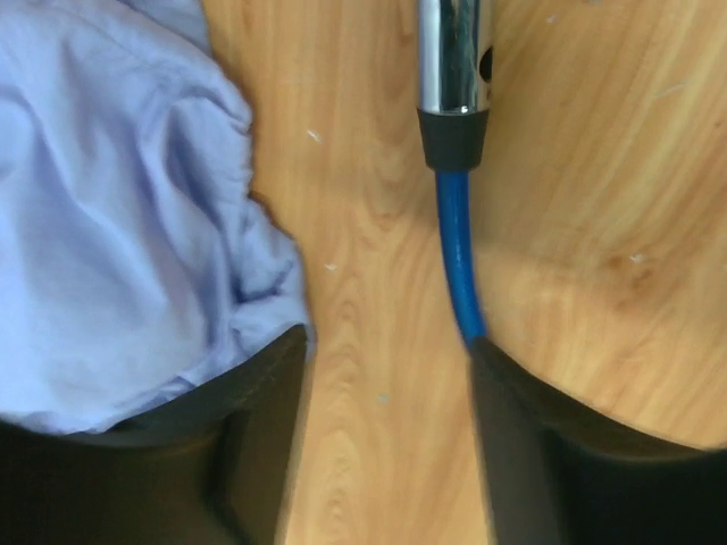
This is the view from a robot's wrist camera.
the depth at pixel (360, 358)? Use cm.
I'd estimate 26.6 centimeters.
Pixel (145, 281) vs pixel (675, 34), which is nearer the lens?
Going with pixel (675, 34).
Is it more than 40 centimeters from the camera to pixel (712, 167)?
No.
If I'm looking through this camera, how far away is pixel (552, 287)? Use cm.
It's roughly 19.1 centimeters from the lens.
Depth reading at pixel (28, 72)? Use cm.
The depth is 18.3 centimeters.
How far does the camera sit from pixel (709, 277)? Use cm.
Depth: 16.0 centimeters.
